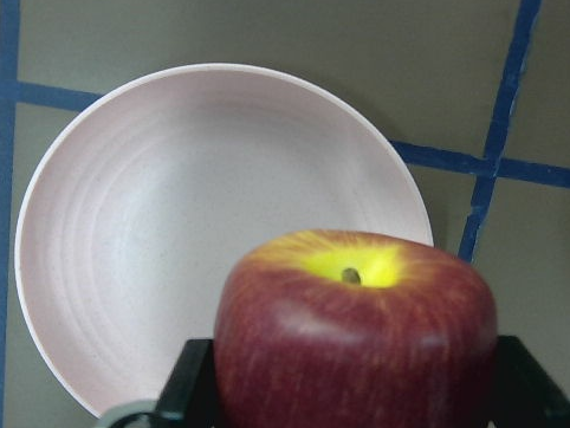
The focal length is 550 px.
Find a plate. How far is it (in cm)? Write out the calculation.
Location: (199, 162)
Opposite edges: (21, 307), (362, 115)
Apparent size = sqrt((362 - 21)^2 + (307 - 115)^2) = 391 px
Physical size ≈ 18.1 cm
Distance = focal length * physical size / apparent size = 550 * 18.1 / 391 = 25.5 cm
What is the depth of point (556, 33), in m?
0.263
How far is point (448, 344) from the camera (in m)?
0.118
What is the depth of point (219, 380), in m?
0.134
